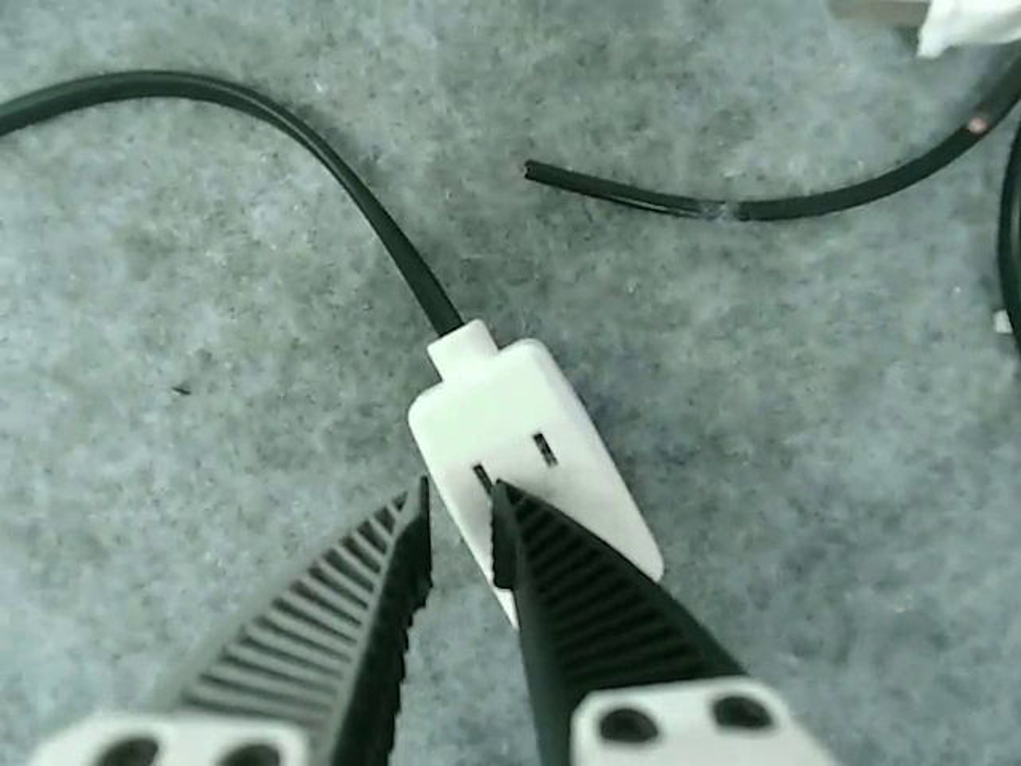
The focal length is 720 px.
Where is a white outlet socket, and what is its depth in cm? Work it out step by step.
Location: (535, 463)
Opposite edges: (449, 513), (598, 433)
Size in pixels = √((598 - 449)² + (513 - 433)²) = 169 px
True size ≈ 3.1 cm
Distance = focal length × true size / size in pixels = 720 × 3.1 / 169 = 13.2 cm
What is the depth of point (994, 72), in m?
0.134
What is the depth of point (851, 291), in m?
0.138
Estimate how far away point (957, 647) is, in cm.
14.9
